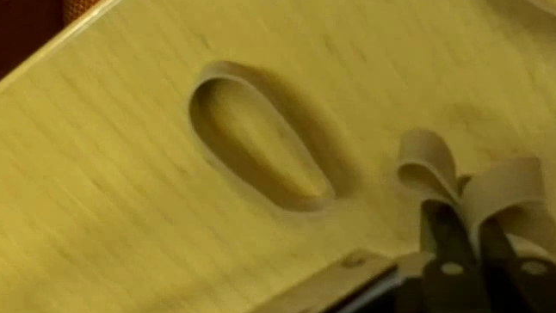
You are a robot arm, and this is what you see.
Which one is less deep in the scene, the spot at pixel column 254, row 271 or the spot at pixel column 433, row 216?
The spot at pixel column 433, row 216

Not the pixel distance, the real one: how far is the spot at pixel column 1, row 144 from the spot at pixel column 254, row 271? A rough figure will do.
8 cm

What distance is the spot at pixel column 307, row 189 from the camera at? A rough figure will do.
20 cm

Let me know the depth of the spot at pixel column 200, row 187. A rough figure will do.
20 cm

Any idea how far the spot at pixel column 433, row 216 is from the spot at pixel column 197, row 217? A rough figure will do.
8 cm

